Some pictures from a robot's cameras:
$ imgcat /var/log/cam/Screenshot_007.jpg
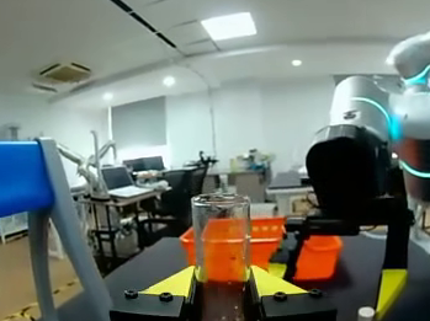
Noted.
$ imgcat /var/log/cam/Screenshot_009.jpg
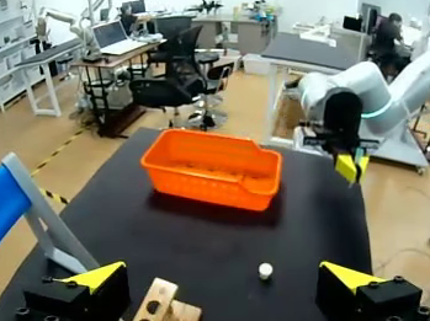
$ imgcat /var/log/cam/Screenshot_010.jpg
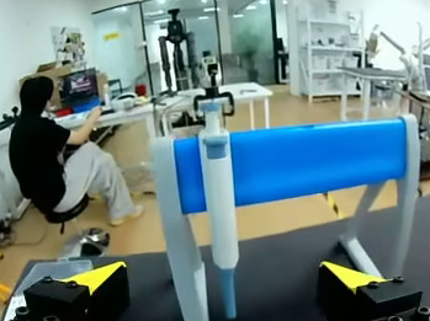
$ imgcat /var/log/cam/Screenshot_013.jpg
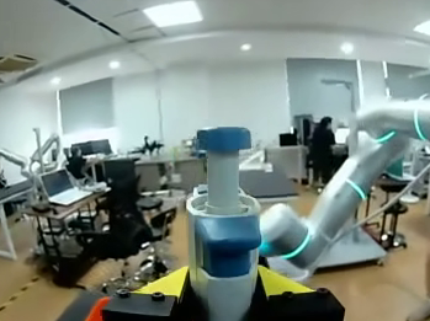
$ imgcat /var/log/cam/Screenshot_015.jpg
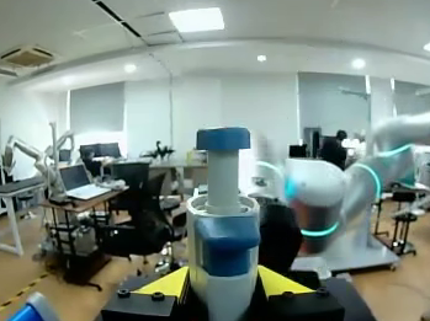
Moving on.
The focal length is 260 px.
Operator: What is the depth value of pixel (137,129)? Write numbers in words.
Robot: Five hundred forty-four centimetres.
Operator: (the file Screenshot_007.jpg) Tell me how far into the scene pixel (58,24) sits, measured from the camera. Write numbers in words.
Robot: Two hundred twenty-two centimetres.
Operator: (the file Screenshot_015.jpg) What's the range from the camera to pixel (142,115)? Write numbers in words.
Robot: Five hundred forty centimetres.
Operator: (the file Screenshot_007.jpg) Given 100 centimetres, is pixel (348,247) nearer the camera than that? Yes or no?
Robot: Yes.
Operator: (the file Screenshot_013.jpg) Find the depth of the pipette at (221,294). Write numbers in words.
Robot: Eight centimetres.
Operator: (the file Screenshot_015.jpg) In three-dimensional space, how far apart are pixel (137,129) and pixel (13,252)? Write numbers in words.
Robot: Three hundred sixty-nine centimetres.
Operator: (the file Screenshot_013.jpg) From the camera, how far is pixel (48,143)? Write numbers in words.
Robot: Two hundred ninety centimetres.
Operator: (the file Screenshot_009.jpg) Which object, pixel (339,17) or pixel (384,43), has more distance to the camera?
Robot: Pixel (339,17).
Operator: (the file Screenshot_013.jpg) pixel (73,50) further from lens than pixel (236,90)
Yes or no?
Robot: No.
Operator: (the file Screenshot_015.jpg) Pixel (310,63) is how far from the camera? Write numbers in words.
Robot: Four hundred forty centimetres.
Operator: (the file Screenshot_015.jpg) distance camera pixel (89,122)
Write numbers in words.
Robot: Five hundred fifty-seven centimetres.
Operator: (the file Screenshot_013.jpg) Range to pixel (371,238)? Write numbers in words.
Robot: Two hundred eighteen centimetres.
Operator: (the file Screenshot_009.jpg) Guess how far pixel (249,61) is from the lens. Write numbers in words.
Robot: Three hundred forty-six centimetres.
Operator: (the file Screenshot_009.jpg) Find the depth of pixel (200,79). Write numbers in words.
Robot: One hundred ninety-four centimetres.
